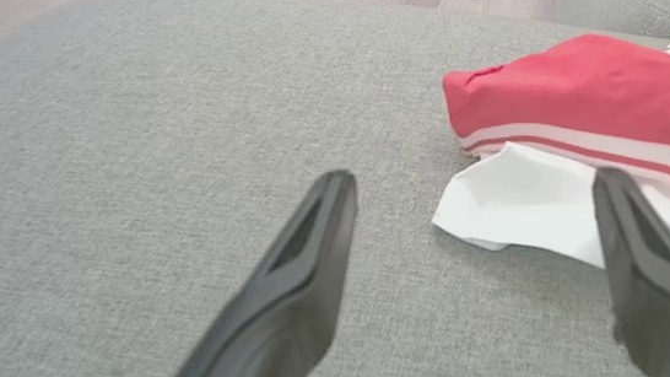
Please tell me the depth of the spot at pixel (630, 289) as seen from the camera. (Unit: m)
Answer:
roughly 0.078 meters
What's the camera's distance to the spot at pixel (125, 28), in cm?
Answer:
roughly 40.5 centimeters
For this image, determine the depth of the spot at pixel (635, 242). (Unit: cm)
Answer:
roughly 8.0 centimeters
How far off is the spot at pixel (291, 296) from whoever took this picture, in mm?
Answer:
roughly 82 millimeters
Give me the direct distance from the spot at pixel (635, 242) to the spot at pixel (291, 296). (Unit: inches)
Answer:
roughly 1.9 inches
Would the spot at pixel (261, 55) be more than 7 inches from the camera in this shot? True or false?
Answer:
true
